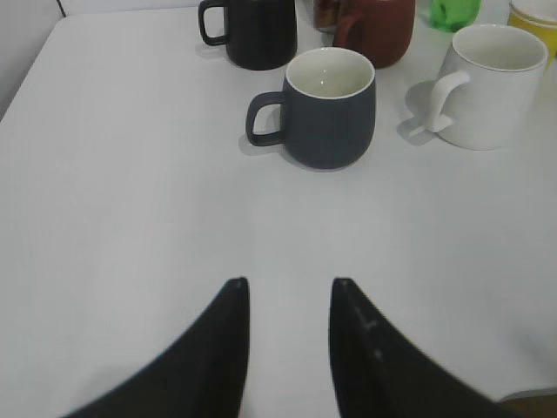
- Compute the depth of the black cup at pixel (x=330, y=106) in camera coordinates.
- 13.8 in
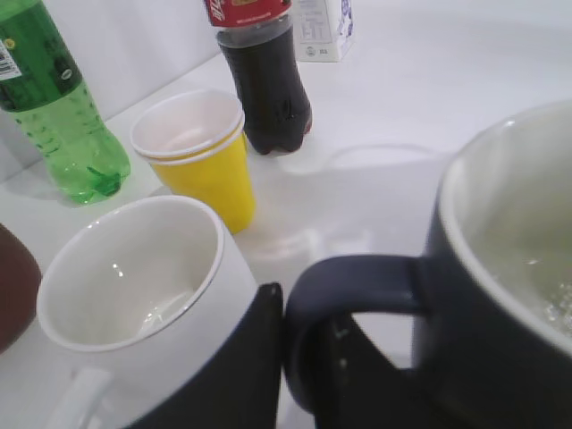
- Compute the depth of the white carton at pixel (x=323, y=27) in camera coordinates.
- 18.3 in
